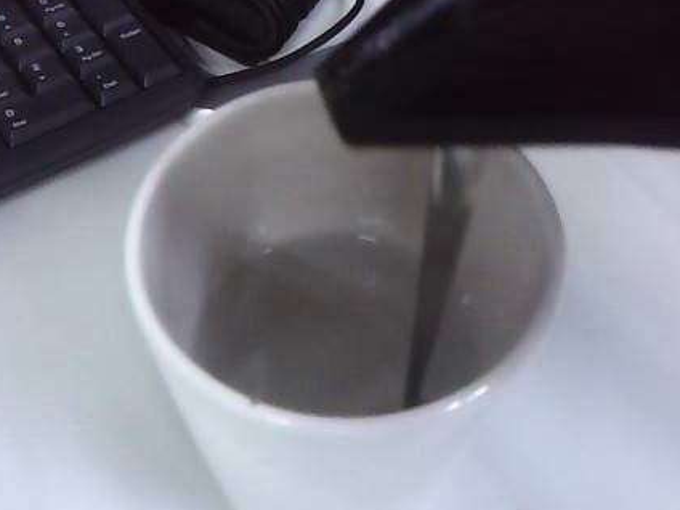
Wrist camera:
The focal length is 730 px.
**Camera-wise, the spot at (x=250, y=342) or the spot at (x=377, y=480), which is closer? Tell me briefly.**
Going with the spot at (x=377, y=480).

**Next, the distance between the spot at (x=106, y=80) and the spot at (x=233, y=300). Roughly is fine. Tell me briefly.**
About 14 cm.

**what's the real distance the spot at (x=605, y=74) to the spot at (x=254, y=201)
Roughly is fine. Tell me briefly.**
Best guess: 10 cm.

